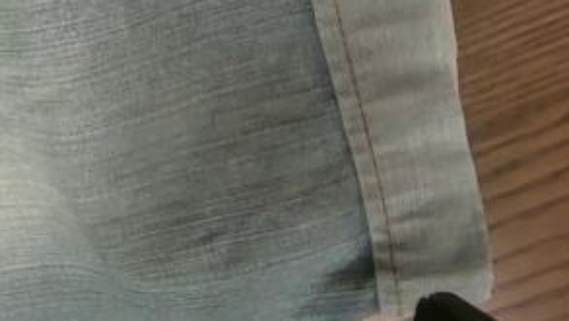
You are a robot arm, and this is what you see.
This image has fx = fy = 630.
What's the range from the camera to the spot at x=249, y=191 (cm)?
21.1
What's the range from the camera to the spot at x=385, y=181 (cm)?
21.1
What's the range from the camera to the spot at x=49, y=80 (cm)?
19.5
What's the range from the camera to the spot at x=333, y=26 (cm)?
19.3
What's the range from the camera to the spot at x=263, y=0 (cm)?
18.9
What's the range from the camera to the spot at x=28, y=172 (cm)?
20.7
